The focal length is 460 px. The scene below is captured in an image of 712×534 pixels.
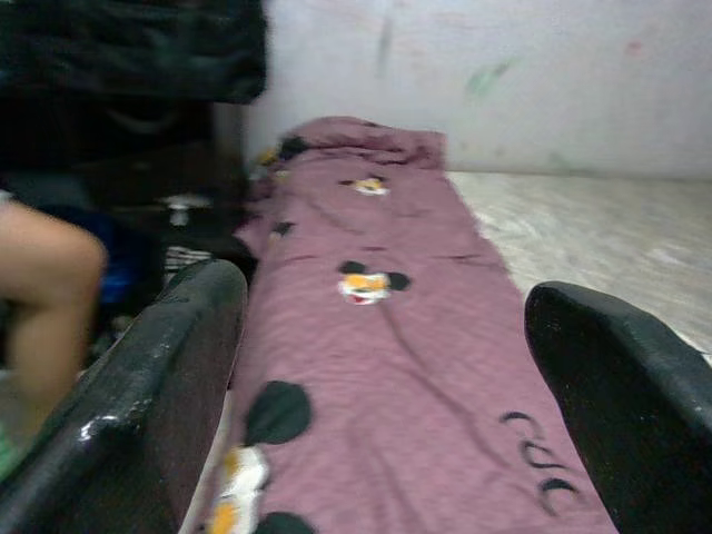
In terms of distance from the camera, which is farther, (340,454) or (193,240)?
(193,240)

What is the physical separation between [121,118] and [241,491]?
791 mm

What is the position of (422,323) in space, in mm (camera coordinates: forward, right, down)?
(699, 101, 92)

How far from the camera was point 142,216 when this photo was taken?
3.497 feet

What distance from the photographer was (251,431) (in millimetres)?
525

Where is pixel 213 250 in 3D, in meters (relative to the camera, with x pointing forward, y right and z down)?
(1.051, -0.334, -0.030)

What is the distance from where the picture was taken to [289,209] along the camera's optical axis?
1.05 meters

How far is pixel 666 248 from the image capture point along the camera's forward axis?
41.07 inches

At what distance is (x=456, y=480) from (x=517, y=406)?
13.6 cm

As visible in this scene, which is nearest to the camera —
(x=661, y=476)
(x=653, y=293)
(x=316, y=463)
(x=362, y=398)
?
(x=661, y=476)

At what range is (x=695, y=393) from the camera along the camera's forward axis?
0.194 ft

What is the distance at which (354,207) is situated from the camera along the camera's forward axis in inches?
41.39

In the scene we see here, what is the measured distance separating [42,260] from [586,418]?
827 millimetres

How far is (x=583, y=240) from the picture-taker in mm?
1051

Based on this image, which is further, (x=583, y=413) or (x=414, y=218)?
(x=414, y=218)

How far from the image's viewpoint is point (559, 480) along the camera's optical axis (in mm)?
460

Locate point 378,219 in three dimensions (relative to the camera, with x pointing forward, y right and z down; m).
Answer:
(1.012, 0.049, -0.099)

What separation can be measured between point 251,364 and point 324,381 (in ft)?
0.40

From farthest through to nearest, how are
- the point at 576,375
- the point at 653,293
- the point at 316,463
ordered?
the point at 653,293 → the point at 316,463 → the point at 576,375

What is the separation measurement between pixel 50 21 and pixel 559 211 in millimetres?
1213

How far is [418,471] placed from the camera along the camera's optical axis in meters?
0.47

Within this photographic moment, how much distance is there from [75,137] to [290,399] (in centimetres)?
78.9

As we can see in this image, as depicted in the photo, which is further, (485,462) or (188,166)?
(188,166)
